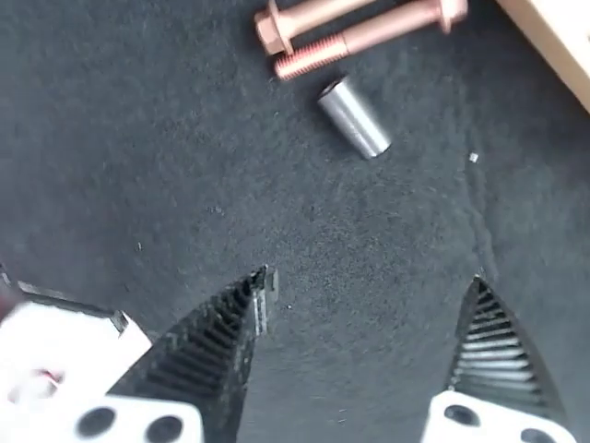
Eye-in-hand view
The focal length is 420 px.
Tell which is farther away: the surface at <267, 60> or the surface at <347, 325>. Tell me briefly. The more distant is the surface at <347, 325>.
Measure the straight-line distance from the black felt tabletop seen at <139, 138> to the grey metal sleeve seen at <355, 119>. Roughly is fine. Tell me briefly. It comes to 4 in.
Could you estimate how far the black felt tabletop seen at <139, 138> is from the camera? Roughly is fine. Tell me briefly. 8 in or so.
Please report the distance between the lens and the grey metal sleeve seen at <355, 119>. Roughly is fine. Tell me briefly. Depth: 8 in.
